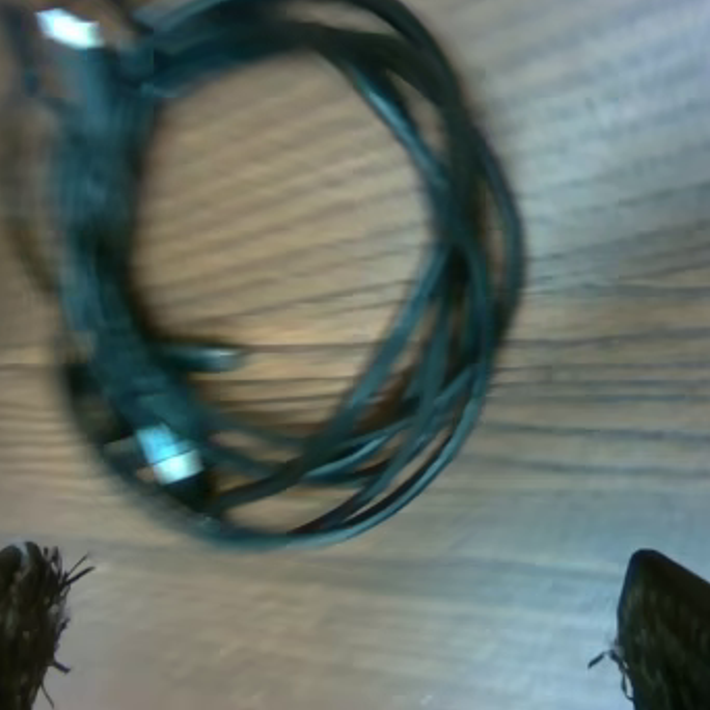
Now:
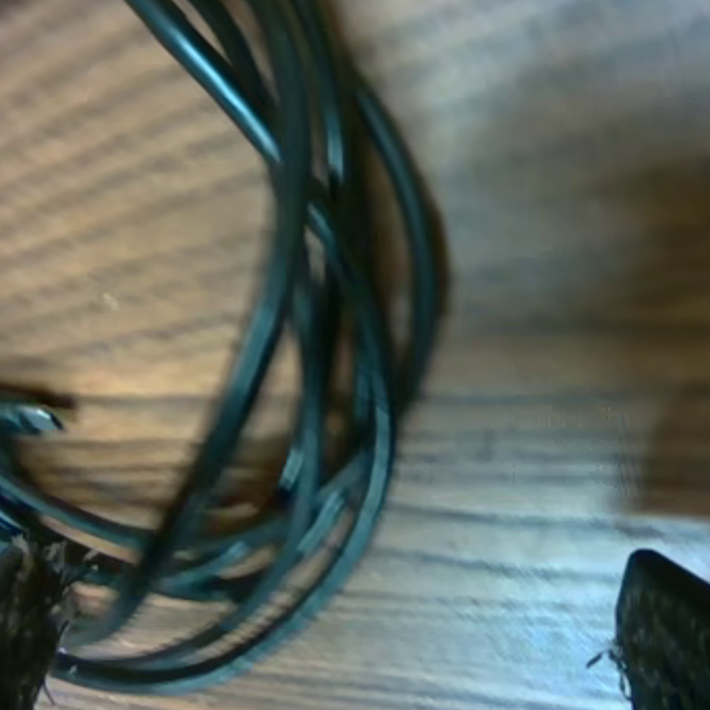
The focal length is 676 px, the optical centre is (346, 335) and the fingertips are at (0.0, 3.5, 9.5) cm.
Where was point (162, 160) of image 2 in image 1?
[335, 180]
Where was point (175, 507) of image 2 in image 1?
[320, 423]
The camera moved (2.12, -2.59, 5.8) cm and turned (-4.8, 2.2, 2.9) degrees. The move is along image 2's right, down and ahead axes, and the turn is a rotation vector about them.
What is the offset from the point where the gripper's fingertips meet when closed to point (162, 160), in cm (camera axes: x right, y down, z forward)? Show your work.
In image 1: (335, 180)
Lens distortion: small
Without the rotation = (335, 180) rotated by (4.8, -2.2, -2.9) degrees = (299, 120)
Shift in x = 299 - 162 = 137 px
Pixels from centre = 299 - 346 = -47 px
Depth = (focal length × move right - pixels from centre × move ahead) / shift = (676 × 2.12 - (-47) × 5.8) / 137 = (1433.12 - (-272.6)) / 137 = 1705.72 / 137 = 12.5 cm
Right of the camera = (x - centre x) × depth / focal length = (162 - 346) × 12.5 / 676 = -3.4 cm
Down from the camera = (y - centre y) × depth / focal length = (160 - 335) × 12.5 / 676 = -3.2 cm
Offset = (right, down, depth) - fingertips = (-3.4, -3.2, 12.5) - (0.0, 3.5, 9.5) = (-3.4, -6.7, 3.0) cm
Between the fingers? no
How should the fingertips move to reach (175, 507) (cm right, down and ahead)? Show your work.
In image 1: (320, 423)
Lens distortion: small
Without the rotation = (320, 423) rotated by (4.8, -2.2, -2.9) degrees = (297, 368)
Shift in y = 368 - 507 = -139 px
Pixels from centre = 368 - 335 = 33 px
Depth = (focal length × move down - pixels from centre × move ahead) / shift = (676 × (-2.59) - 33 × 5.8) / (-139) = (-1750.84 - 191.4) / (-139) = -1942.24 / (-139) = 14.0 cm
Right of the camera = (x - centre x) × depth / focal length = (175 - 346) × 14.0 / 676 = -3.5 cm
Down from the camera = (y - centre y) × depth / focal length = (507 - 335) × 14.0 / 676 = 3.6 cm
Offset = (right, down, depth) - fingertips = (-3.5, 3.6, 14.0) - (0.0, 3.5, 9.5) = (-3.5, 0.1, 4.5) cm
Between the fingers? no
